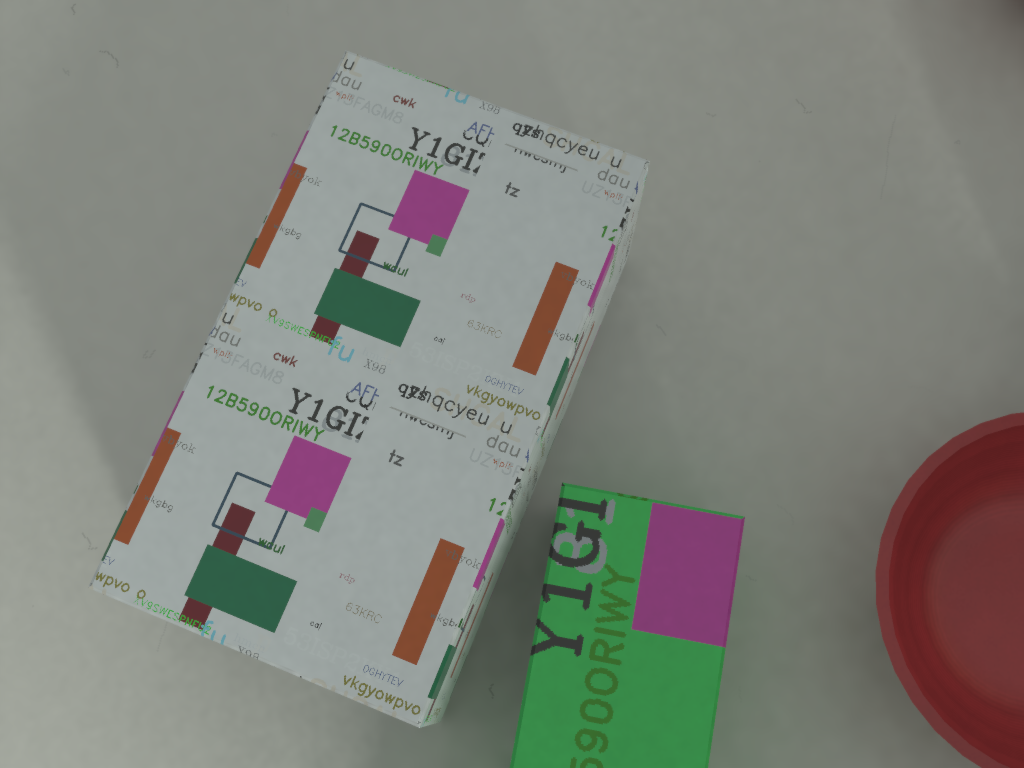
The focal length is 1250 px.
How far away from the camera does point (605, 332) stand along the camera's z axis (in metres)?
0.328

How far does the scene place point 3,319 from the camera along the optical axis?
13.03 inches

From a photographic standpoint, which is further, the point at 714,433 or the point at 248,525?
the point at 714,433

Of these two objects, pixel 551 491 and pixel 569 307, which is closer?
pixel 569 307

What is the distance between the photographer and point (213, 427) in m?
0.260

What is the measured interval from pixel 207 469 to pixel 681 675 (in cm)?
11.0

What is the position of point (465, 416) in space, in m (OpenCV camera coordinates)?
(-0.010, 0.007, 0.260)

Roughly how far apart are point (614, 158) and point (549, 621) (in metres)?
0.102

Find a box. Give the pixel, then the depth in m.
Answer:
[381, 390], 0.262 m

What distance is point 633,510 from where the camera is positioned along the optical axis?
0.279 metres

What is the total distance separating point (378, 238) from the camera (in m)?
0.270

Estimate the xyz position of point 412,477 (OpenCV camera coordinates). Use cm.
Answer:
(-2.0, 1.9, 25.7)

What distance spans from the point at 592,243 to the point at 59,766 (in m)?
0.180

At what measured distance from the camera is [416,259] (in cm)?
26.8

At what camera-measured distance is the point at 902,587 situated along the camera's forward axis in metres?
0.297

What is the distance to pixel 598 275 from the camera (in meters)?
0.267

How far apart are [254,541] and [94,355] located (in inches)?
4.00

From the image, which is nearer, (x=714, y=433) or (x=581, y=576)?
(x=581, y=576)
